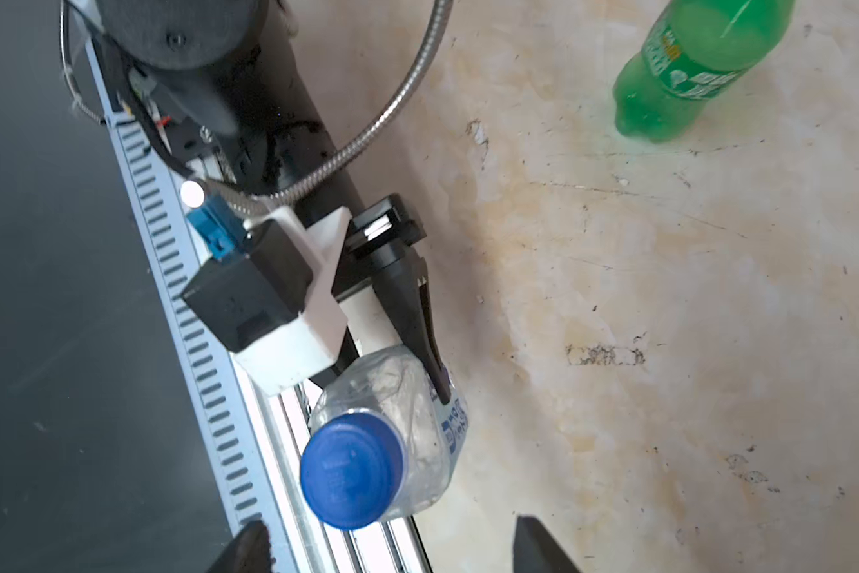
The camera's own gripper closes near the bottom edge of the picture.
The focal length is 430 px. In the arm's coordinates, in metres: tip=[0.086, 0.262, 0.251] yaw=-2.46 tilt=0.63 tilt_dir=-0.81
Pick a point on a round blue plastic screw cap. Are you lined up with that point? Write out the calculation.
Round blue plastic screw cap: at (351, 470)
Spot straight below the gripper: (403, 498)
Gap right in the picture ≈ -0.016 m
Gap up in the picture ≈ 0.009 m
Picture right, in the arm's axes = (cos(yaw), sin(yaw)) = (cos(-2.46), sin(-2.46)) = (-0.777, -0.630)
Picture up, in the arm's axes = (-sin(yaw), cos(yaw)) = (0.630, -0.777)
Move = gap right × picture right + gap up × picture up = -0.016 × (-0.777, -0.630) + 0.009 × (0.630, -0.777) = (0.018, 0.003) m
New position = tip + move = (0.086, 0.262) + (0.018, 0.003) = (0.104, 0.265) m
Length of the move = √(0.018² + 0.003²) = 0.018 m
Lined up (within 0.02 m)? 0.018 < 0.02, so yes
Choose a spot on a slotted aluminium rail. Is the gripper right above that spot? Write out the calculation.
Slotted aluminium rail: at (200, 354)
Spot straight below the gripper: (403, 498)
Gap right in the picture ≈ -0.174 m
Gap up in the picture ≈ 0.055 m
Picture right, in the arm's axes = (cos(yaw), sin(yaw)) = (cos(-2.46), sin(-2.46)) = (-0.777, -0.630)
Picture up, in the arm's axes = (-sin(yaw), cos(yaw)) = (0.630, -0.777)
Move = gap right × picture right + gap up × picture up = -0.174 × (-0.777, -0.630) + 0.055 × (0.630, -0.777) = (0.170, 0.067) m
New position = tip + move = (0.086, 0.262) + (0.170, 0.067) = (0.256, 0.329) m
Length of the move = √(0.170² + 0.067²) = 0.183 m
Lined up (within 0.02 m)? 0.183 ≥ 0.02, so no
